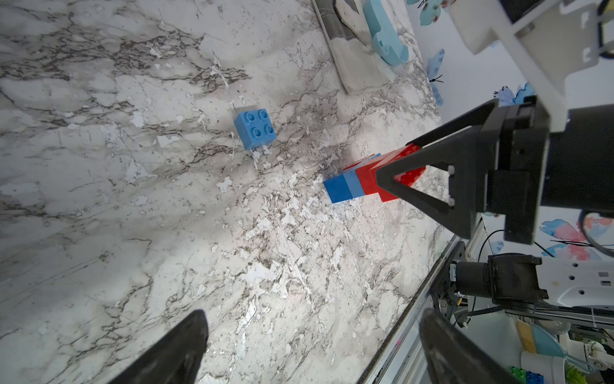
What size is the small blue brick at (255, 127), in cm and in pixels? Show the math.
True size ~ 3.6 cm
Opposite edges: (239, 134), (270, 121)
Size in pixels = sqrt((270 - 239)**2 + (134 - 121)**2) = 34 px
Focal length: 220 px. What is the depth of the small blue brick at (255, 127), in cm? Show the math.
Distance = focal length * true size / size in pixels = 220 * 3.6 / 34 = 23.3 cm
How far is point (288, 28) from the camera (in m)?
0.30
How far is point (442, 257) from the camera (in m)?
0.47
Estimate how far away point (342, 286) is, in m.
0.29
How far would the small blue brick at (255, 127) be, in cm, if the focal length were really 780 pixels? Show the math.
Distance = focal length * true size / size in pixels = 780 * 3.6 / 34 = 82.6 cm
